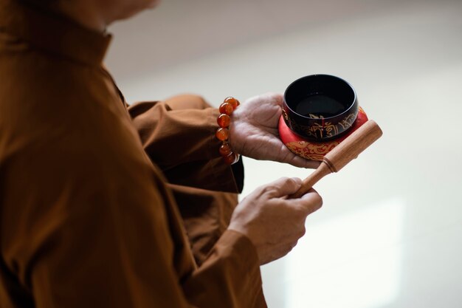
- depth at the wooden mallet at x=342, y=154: 0.90 m
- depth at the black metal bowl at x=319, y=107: 0.99 m
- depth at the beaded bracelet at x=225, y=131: 0.99 m
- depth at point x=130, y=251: 0.75 m
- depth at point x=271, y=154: 1.01 m
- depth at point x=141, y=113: 1.03 m
